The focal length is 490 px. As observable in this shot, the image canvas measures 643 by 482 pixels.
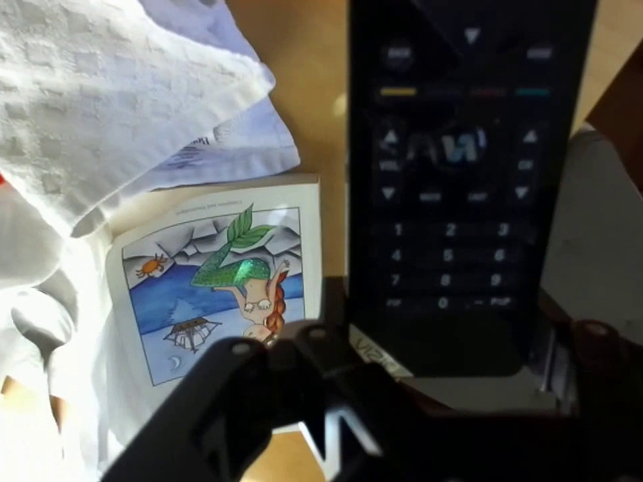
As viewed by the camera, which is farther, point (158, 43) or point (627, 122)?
point (627, 122)

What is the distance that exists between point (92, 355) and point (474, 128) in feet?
1.092

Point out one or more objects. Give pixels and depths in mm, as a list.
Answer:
- picture book (214, 287): 311 mm
- remote (456, 201): 125 mm

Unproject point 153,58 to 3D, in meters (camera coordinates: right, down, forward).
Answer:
(-0.089, -0.097, 0.265)

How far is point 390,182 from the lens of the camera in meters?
0.124

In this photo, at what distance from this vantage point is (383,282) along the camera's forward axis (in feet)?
0.447

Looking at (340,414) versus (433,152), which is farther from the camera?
(433,152)

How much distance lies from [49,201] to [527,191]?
0.240 m

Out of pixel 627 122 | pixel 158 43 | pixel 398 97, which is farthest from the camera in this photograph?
pixel 627 122

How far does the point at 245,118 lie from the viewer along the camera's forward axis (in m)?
0.287

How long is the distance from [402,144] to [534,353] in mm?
74

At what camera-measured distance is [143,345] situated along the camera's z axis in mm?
311

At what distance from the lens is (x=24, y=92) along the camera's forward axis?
0.257 metres

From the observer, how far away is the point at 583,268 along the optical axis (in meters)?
0.674

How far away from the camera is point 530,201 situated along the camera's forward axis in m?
0.124

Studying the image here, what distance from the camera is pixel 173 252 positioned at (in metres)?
0.289

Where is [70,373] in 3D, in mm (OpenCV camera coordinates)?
(-186, 99, 372)

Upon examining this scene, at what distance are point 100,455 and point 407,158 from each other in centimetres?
42.2
